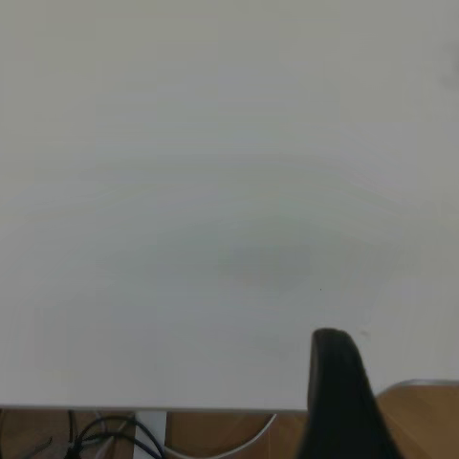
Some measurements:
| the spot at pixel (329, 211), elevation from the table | 0 mm. |
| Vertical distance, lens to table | 449 mm. |
